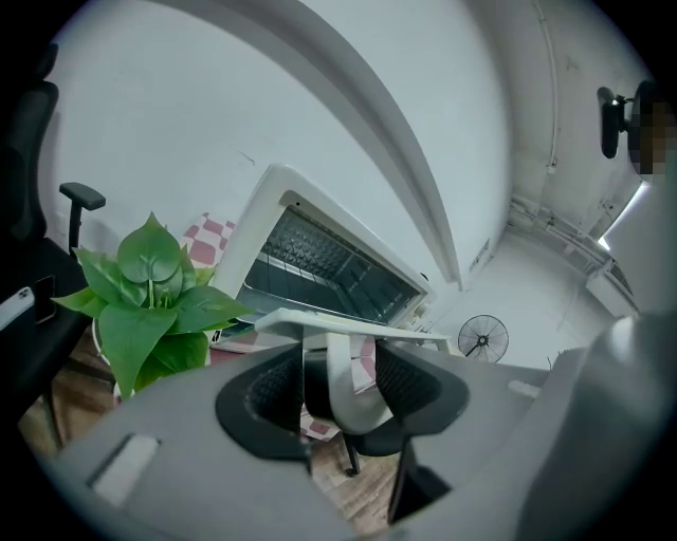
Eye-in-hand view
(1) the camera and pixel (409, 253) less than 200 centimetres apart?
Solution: yes
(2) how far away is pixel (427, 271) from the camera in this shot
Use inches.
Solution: 57.7 inches
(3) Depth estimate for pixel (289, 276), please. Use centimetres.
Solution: 38.7 centimetres
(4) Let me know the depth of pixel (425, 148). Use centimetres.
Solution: 55.0 centimetres
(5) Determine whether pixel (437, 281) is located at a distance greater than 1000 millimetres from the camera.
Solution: yes
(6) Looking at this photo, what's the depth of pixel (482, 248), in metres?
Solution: 1.713 metres
